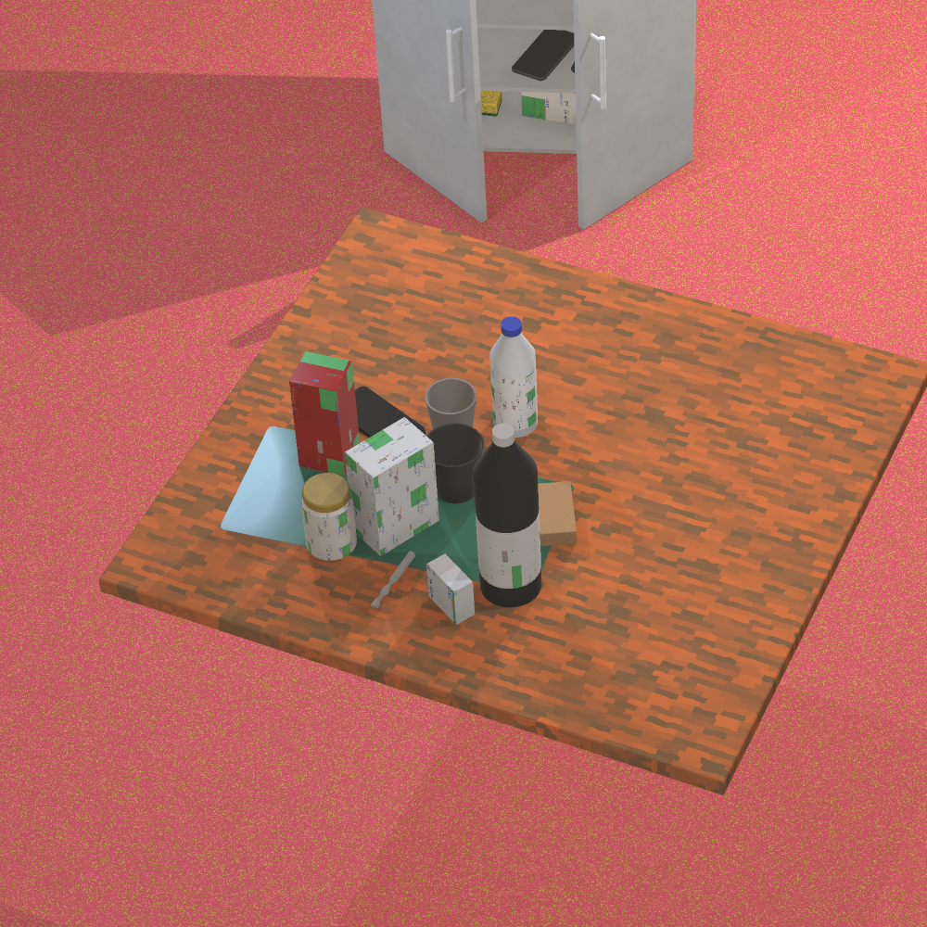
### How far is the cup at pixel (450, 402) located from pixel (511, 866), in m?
0.83

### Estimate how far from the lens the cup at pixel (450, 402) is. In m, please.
4.65

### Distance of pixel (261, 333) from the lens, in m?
5.90

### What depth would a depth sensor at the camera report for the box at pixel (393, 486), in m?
4.43

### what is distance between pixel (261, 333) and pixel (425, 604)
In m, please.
1.56

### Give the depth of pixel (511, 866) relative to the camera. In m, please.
5.02

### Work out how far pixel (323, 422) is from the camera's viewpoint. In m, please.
4.55

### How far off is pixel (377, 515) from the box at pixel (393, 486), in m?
0.05

